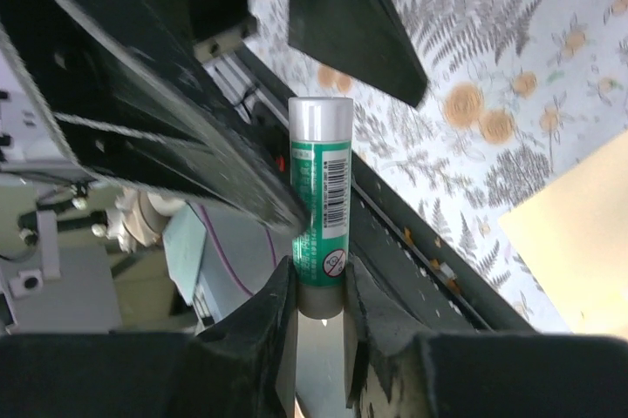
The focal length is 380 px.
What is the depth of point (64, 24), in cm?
10.1
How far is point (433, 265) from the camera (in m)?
0.401
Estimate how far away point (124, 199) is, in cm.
99.6
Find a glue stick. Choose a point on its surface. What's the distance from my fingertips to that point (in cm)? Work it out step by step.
Where the fingertips would meet: at (321, 259), depth ≈ 14.9 cm
Glue stick: at (321, 115), depth ≈ 10.8 cm
Ahead = object depth - fingertip depth = 10.8 - 14.9 = -4.1 cm
Right of the fingertips ≈ 0.0 cm
Down from the fingertips ≈ -4.6 cm
Distance = √(ahead² + right² + down²) = √((-4.1)² + 0.0² + (-4.6)²) = 6.2 cm
